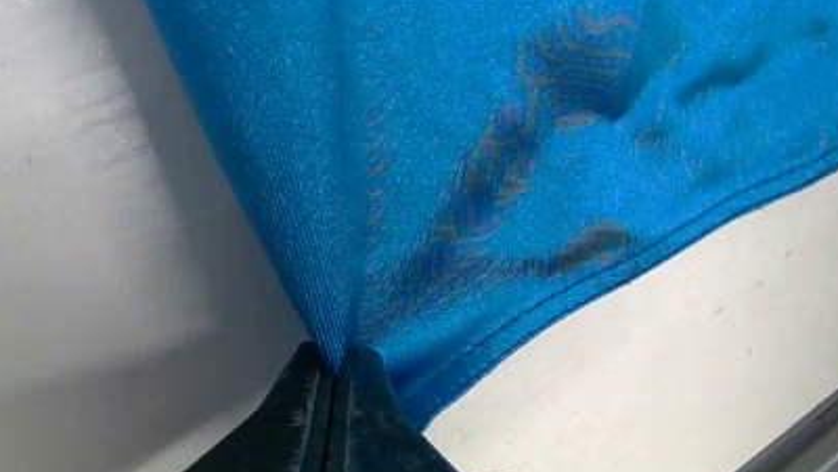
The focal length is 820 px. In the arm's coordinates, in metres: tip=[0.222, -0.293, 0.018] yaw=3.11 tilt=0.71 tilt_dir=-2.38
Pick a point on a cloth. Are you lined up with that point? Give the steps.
Cloth: pixel (508, 19)
Where the gripper would land, going straight down: (310, 336)
Error right in the picture: about 0.042 m
Error up in the picture: about 0.056 m
Picture right, in the arm's axes = (cos(yaw), sin(yaw)) = (cos(3.11), sin(3.11)) = (-1.000, 0.032)
Picture up, in the arm's axes = (-sin(yaw), cos(yaw)) = (-0.032, -1.000)
Move = error right * picture right + error up * picture up = 0.042 * (-1.000, 0.032) + 0.056 * (-0.032, -1.000) = (-0.044, -0.055) m
New position = tip + move = (0.222, -0.293) + (-0.044, -0.055) = (0.178, -0.348) m
Length of the move = sqrt((-0.044)^2 + (-0.055)^2) = 0.070 m
Lined up (within 0.02 m)? 0.070 >= 0.02, so no
